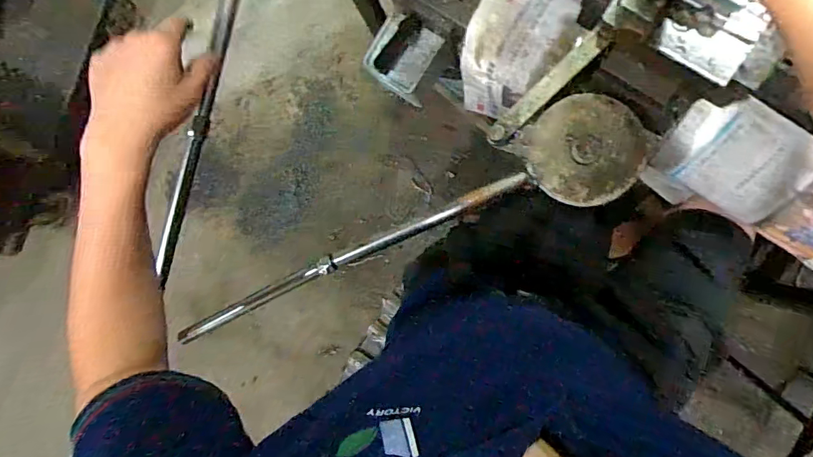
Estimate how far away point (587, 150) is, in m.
0.421
